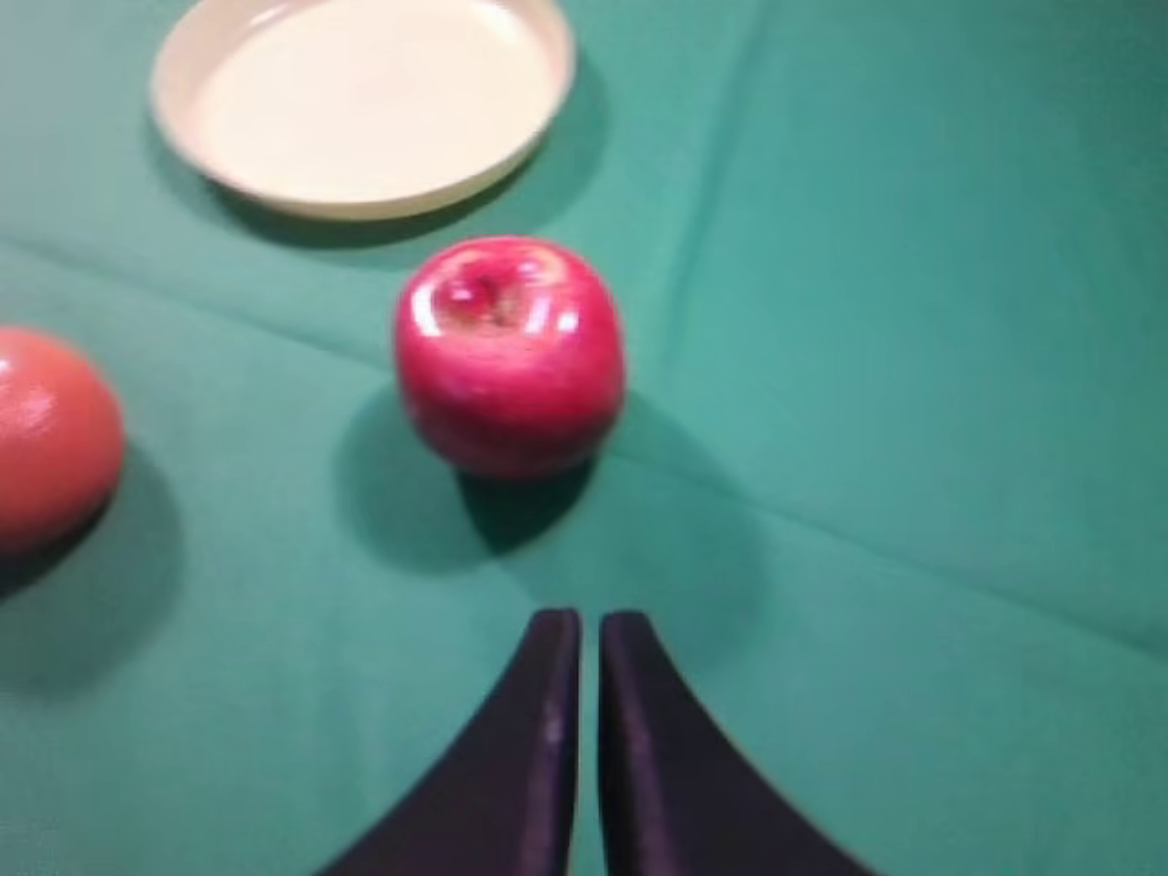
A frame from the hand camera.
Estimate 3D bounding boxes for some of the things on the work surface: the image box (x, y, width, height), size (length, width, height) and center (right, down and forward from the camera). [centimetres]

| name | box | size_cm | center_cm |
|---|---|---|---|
| red apple | [392, 235, 234, 243] | [6.8, 6.8, 6.9] | [-2.2, -1.7, 29.8] |

